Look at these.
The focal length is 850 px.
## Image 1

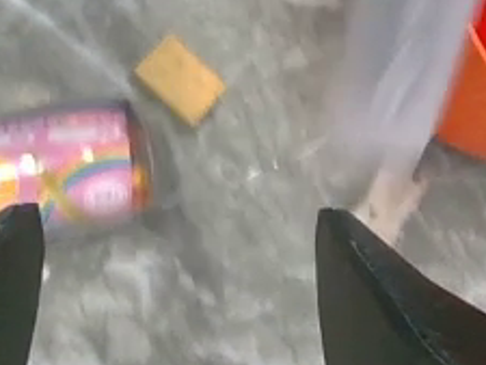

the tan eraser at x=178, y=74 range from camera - 335 mm
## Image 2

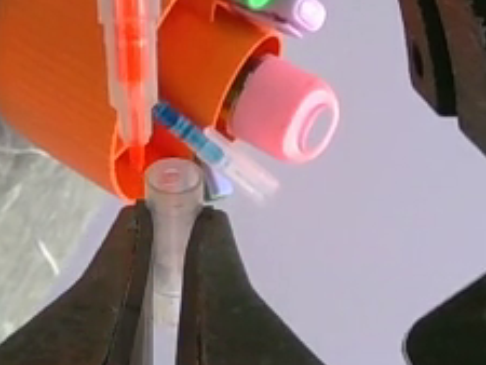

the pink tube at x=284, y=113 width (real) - 48 mm
